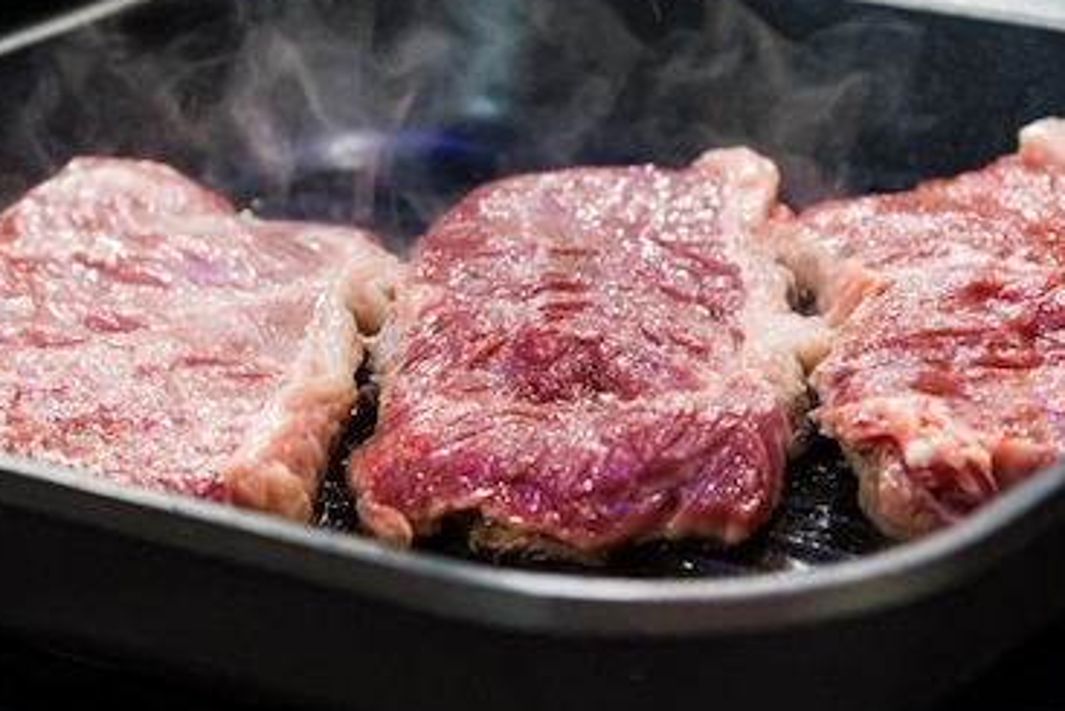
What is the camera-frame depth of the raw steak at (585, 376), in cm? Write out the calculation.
Edges: (374, 347), (823, 347)
True span parallel to the image plane: about 7.4 cm
Apparent span = 823 - 374 = 449 px
Focal length: about 3650 px
Distance from the camera = focal length * true span / apparent span = 3650 * 7.4 / 449 = 60.2 cm
